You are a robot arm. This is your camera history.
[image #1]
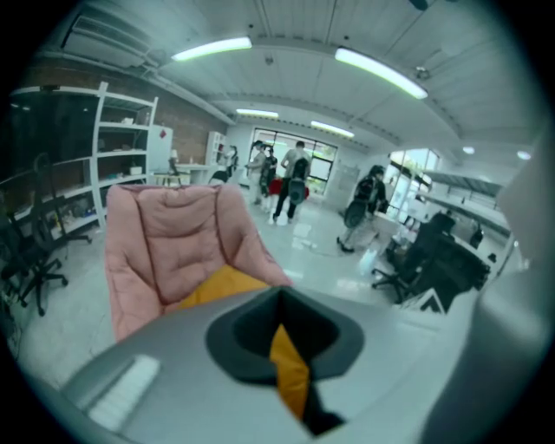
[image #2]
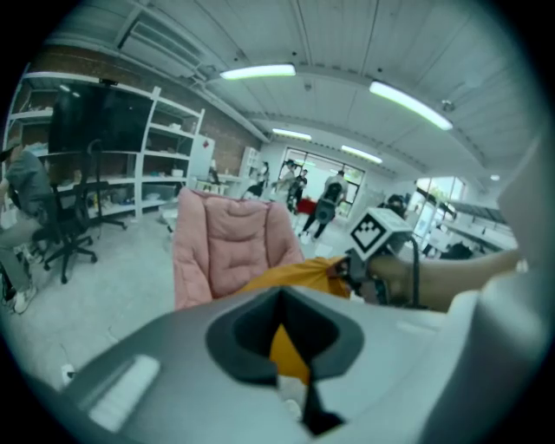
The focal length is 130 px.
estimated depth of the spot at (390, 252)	0.18 m.
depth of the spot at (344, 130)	2.78 m.
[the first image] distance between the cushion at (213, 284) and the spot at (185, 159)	4.12 m.
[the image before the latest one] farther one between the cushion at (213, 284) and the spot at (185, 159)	The spot at (185, 159).
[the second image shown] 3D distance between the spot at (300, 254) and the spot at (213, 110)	4.05 m.
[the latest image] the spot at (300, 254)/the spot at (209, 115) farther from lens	The spot at (209, 115).
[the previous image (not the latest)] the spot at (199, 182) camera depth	3.24 m.
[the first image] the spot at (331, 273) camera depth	1.50 m.
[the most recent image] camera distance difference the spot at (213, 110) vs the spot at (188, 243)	2.11 m.
